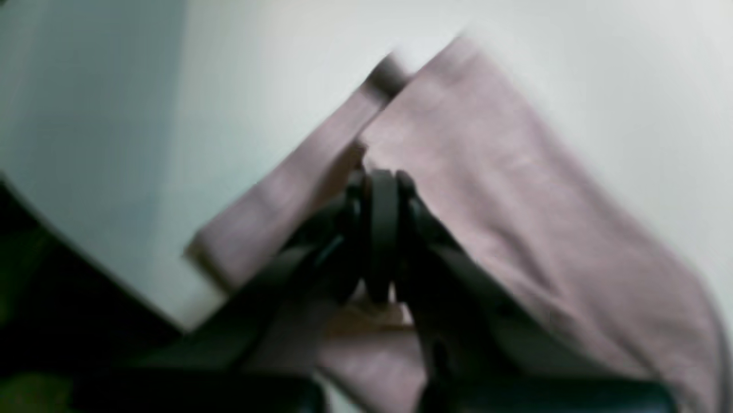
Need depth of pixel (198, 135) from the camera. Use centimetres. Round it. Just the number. 15
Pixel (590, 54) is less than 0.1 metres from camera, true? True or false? false
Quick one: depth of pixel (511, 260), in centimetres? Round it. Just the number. 18
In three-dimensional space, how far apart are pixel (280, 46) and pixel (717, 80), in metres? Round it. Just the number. 0.35
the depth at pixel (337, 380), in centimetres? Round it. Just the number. 15
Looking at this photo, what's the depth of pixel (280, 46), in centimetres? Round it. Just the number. 17
